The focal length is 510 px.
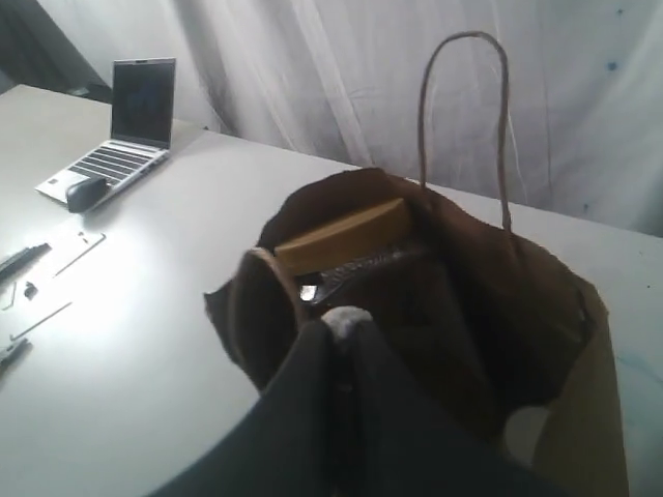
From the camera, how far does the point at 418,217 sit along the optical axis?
0.330m

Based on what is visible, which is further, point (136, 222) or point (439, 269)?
point (136, 222)

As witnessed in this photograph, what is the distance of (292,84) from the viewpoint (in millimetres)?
1014

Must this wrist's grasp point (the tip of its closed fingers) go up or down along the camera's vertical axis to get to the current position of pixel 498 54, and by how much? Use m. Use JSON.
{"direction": "up", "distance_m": 0.248}

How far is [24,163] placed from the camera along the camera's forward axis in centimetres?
124.7

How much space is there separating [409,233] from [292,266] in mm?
80

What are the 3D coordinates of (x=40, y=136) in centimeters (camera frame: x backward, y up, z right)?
(-135.4, 23.9, -75.9)

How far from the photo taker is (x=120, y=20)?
4.050 ft

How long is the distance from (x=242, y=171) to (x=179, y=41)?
0.378m

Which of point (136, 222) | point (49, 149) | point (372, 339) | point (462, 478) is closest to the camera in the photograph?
point (462, 478)

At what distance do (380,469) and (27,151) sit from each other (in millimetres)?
1465

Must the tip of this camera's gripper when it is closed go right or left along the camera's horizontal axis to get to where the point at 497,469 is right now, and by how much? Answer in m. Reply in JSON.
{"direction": "right", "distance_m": 0.022}

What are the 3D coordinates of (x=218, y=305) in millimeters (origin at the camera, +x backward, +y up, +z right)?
(-296, -46, -65)

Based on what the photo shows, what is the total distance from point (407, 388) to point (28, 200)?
1.185 metres

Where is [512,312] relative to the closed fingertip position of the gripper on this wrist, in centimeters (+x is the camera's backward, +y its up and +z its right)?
(-18.9, -1.9, 11.0)

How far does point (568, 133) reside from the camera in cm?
64.0

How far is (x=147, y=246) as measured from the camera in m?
0.831

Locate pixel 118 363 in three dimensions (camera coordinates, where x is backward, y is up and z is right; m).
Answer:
(-0.646, -0.172, -0.265)

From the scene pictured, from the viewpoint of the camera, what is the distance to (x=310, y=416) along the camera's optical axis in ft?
0.257

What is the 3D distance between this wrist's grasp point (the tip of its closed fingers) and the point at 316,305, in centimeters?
18.1

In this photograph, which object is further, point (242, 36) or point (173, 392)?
point (242, 36)

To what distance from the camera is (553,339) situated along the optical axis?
28.7cm

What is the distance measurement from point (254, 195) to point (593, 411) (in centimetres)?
70.8

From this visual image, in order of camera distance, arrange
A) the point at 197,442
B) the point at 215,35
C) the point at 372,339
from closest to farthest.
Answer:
the point at 372,339, the point at 197,442, the point at 215,35

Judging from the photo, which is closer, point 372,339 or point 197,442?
point 372,339

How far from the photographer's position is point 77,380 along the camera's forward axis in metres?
0.644

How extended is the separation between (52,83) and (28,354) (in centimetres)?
157.8
